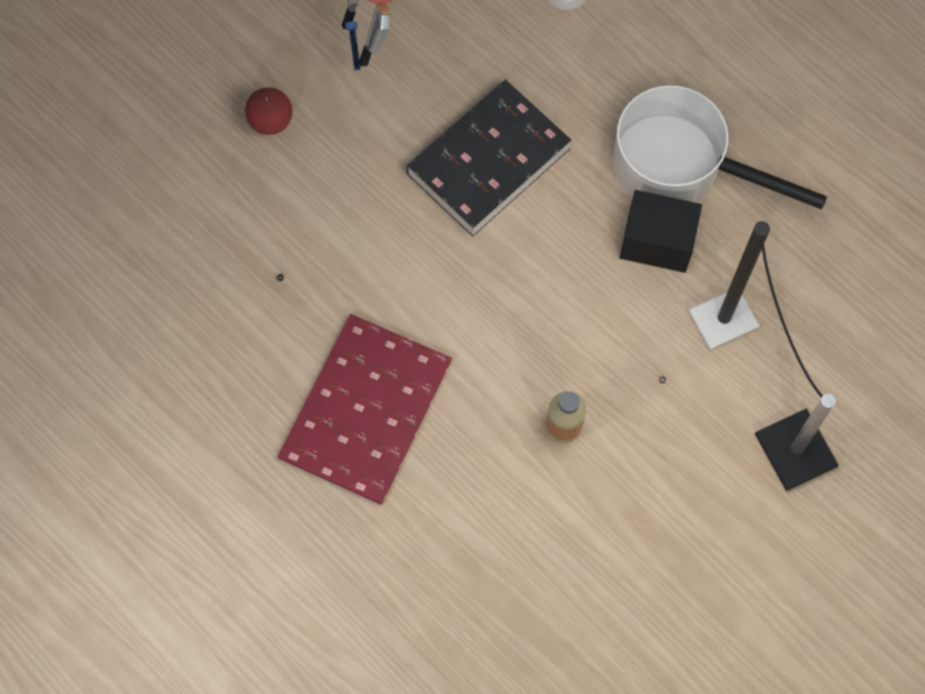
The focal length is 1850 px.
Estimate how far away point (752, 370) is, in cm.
280.2
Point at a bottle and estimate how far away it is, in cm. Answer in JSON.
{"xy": [565, 417], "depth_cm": 266.9}
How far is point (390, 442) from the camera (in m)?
2.744
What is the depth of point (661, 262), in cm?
283.5
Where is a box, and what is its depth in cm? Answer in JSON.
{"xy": [660, 231], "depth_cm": 278.3}
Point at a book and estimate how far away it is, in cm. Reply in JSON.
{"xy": [489, 157], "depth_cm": 287.7}
